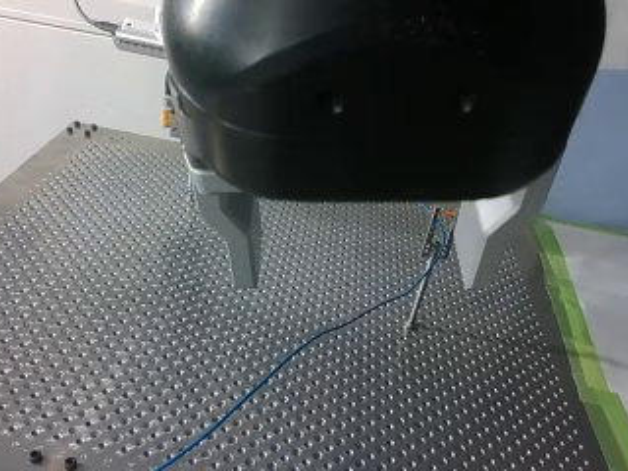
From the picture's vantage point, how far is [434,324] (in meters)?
0.746

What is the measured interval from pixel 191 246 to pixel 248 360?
225 mm

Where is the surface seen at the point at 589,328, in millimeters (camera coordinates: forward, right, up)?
(797, 369, -125)

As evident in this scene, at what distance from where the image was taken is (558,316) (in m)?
0.806

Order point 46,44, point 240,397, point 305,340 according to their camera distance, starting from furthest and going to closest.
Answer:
point 46,44 → point 305,340 → point 240,397

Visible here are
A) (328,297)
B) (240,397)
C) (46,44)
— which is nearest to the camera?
(240,397)

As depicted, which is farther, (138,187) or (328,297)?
(138,187)

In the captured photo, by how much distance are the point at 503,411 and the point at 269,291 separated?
1.003 feet

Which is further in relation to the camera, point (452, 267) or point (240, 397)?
point (452, 267)

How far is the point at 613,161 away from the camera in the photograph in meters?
1.261

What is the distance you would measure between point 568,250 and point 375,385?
0.505 m

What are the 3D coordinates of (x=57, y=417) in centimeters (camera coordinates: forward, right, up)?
(53.8, -23.2, -16.5)

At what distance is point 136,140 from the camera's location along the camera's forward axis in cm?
104.9

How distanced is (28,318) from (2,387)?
99 mm

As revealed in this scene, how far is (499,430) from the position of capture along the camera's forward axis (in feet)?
2.010

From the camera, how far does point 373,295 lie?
30.58 inches

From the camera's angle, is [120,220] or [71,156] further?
[71,156]

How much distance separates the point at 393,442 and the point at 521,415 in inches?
6.16

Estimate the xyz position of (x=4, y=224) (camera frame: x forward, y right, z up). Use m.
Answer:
(0.774, -0.398, 0.014)

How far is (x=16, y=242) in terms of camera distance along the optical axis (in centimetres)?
74.6

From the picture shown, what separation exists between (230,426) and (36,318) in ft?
0.820

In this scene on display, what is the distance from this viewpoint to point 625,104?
52.74 inches

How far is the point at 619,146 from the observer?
4.203 ft
